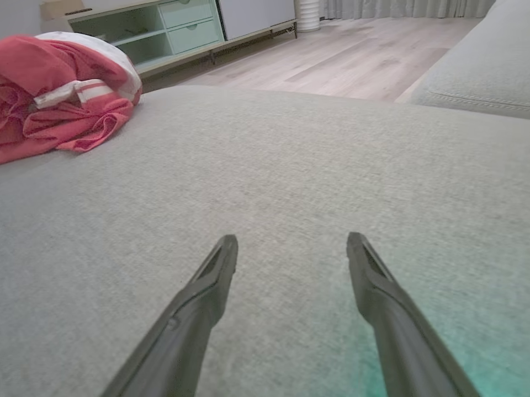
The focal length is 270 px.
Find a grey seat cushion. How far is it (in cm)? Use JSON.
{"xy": [489, 200], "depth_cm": 13.6}
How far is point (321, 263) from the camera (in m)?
0.122
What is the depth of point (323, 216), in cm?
14.4
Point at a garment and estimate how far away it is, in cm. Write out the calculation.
Position in the image: (51, 84)
Edge pixels: (31, 36), (47, 151)
Span in the image = √((47 - 31)² + (151 - 36)²) = 116 px
True span ≈ 11.1 cm
Distance = focal length · true span / span in the image = 270 · 11.1 / 116 = 25.8 cm
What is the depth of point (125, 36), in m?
1.679
